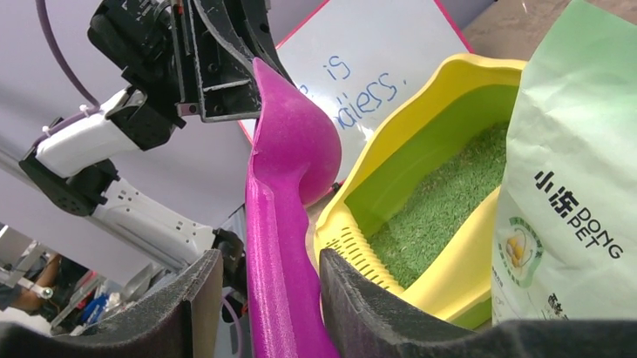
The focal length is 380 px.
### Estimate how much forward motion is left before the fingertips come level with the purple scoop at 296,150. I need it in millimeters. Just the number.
40

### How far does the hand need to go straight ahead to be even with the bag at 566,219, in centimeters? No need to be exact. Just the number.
5

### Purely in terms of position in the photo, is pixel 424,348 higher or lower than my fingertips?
lower

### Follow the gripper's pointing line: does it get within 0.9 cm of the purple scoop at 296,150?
no

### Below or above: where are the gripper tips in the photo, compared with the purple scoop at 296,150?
below

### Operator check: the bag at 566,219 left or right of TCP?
right

